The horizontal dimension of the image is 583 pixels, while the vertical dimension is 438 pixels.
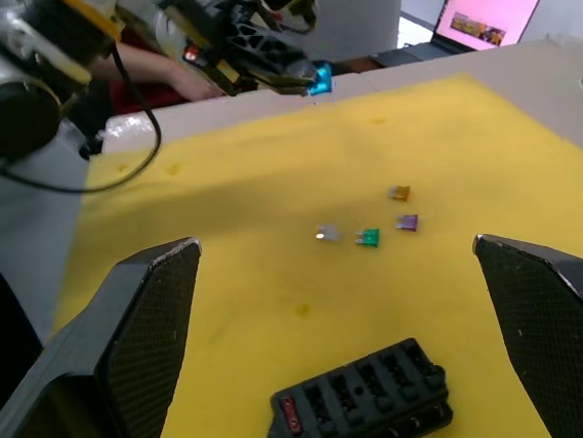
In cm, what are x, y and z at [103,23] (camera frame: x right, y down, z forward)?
(-13.3, -13.9, 28.8)

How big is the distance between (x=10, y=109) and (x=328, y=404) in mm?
273

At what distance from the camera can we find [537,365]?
0.076m

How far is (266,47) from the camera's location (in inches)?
9.25

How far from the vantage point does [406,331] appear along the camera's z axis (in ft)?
0.858

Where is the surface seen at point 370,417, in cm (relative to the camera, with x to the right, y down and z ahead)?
(4.0, 10.0, 20.1)

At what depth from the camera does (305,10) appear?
0.290m

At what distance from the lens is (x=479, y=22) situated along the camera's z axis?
120.2 cm

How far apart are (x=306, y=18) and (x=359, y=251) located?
181 mm

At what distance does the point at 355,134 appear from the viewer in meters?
0.453

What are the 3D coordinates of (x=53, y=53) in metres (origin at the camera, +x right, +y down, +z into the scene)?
(-0.165, -0.115, 0.283)

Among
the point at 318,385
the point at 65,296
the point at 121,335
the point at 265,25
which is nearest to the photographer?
the point at 121,335

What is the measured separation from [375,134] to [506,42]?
94.6 centimetres

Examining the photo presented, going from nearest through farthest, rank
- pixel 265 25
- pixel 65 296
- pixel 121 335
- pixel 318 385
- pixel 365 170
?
pixel 121 335 → pixel 318 385 → pixel 265 25 → pixel 65 296 → pixel 365 170

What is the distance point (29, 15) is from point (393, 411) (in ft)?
1.099

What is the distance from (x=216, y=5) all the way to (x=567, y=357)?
259 mm

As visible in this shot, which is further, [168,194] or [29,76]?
[168,194]

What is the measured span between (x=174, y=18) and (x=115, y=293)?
0.220 metres

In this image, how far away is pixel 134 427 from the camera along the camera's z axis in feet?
0.214

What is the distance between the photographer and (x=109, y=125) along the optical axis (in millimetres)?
550

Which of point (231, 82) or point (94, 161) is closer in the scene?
point (231, 82)

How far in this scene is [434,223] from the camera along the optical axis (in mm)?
335

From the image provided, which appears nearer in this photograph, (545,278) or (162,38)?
(545,278)
